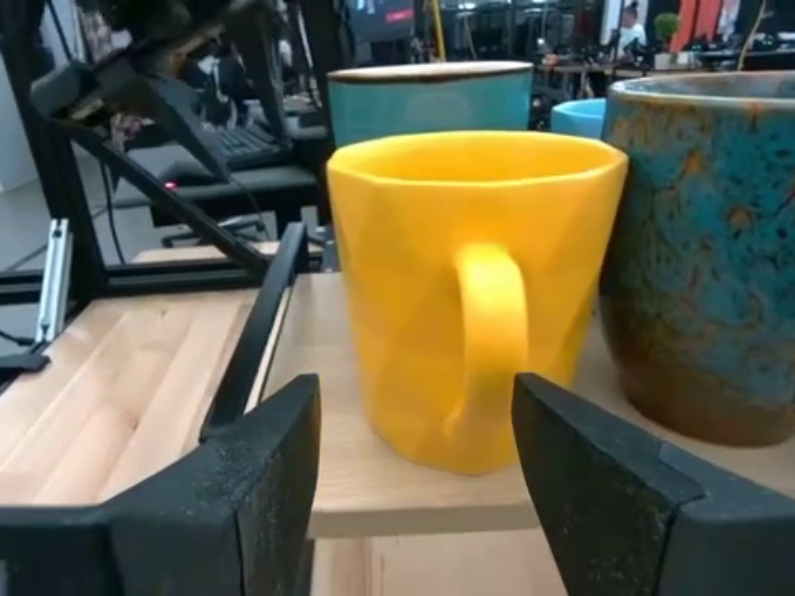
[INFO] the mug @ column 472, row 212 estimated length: 12.1 cm
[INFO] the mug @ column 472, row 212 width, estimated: 7.2 cm
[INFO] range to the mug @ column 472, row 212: 13.5 cm
